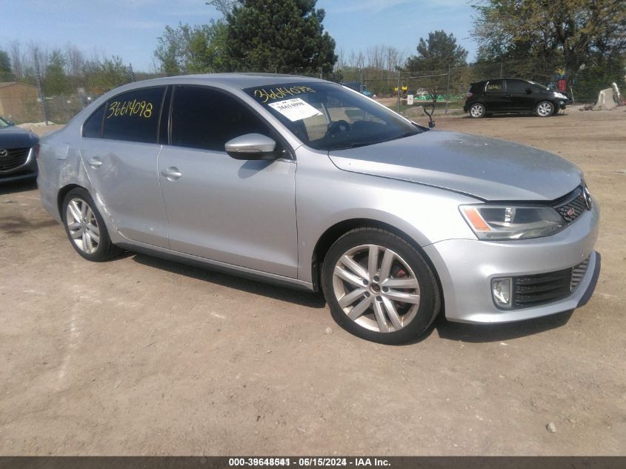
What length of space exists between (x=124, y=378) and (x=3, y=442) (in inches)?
26.2

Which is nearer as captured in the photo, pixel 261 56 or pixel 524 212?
pixel 524 212

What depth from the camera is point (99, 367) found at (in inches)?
123

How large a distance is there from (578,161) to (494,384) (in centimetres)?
718

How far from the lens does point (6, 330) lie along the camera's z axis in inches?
145

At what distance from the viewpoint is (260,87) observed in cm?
380

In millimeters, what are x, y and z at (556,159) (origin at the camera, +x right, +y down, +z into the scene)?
(1737, -533, 3652)

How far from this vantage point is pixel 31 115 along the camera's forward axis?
24.6 meters

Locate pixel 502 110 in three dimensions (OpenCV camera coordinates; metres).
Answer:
(7.75, -5.09, 20.95)

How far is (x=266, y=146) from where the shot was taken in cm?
328

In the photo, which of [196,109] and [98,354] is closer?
[98,354]

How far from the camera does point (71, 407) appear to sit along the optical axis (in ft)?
9.06

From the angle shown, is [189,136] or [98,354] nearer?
[98,354]

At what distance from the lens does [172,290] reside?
4223 millimetres

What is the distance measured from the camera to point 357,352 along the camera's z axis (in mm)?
3139

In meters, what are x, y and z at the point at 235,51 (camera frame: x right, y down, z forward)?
(-5.14, -12.08, 33.84)

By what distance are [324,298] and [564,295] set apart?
1.70 metres

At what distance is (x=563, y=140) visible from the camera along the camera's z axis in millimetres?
12062

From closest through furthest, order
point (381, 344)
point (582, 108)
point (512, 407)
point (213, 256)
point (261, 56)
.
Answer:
point (512, 407) < point (381, 344) < point (213, 256) < point (582, 108) < point (261, 56)

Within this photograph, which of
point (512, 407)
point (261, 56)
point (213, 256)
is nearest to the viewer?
point (512, 407)

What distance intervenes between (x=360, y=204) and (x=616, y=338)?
1.76 metres

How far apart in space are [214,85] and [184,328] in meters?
1.80

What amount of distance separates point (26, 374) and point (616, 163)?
8783 millimetres
